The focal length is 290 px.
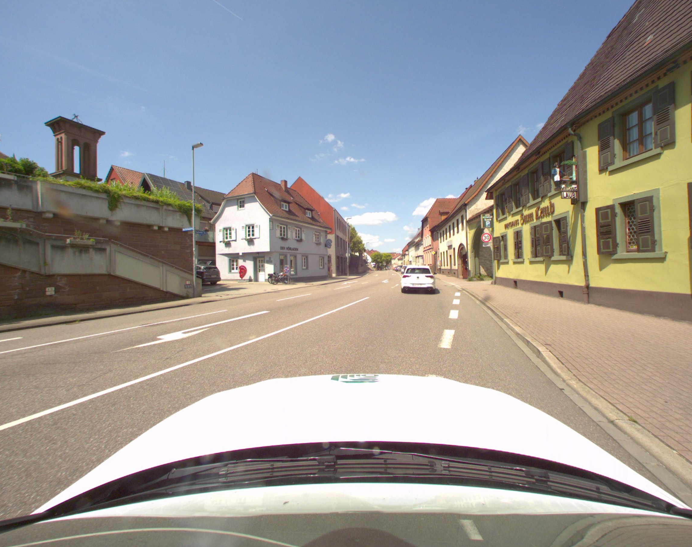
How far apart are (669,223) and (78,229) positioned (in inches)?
838

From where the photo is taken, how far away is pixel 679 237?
6.56 m

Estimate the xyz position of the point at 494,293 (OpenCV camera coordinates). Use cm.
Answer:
(696, 90, 1369)

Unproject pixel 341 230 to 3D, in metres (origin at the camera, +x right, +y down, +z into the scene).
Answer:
(-0.77, -7.06, 47.61)

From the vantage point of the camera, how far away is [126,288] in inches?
518

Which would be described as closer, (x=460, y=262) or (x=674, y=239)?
(x=674, y=239)

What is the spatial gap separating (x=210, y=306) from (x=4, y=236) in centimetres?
667

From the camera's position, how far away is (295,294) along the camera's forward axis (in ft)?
54.1

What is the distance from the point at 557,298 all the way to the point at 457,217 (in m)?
18.2

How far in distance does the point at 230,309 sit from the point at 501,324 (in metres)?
9.00

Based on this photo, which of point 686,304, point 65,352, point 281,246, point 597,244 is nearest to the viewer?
point 65,352

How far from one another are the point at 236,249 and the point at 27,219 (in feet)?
48.8

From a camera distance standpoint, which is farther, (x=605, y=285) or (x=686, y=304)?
(x=605, y=285)

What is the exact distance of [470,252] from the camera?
77.0 feet

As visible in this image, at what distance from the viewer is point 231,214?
88.4ft

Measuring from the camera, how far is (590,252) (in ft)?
29.7

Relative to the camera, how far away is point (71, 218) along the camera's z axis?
13561 millimetres

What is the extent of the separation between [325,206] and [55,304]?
110 feet

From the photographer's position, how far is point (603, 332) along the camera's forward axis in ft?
19.4

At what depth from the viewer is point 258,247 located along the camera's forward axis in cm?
2565

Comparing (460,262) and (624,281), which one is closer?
(624,281)

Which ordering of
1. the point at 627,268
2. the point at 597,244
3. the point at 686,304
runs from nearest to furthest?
the point at 686,304
the point at 627,268
the point at 597,244

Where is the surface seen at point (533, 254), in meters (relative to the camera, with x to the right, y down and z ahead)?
(8.40, -0.85, 12.99)
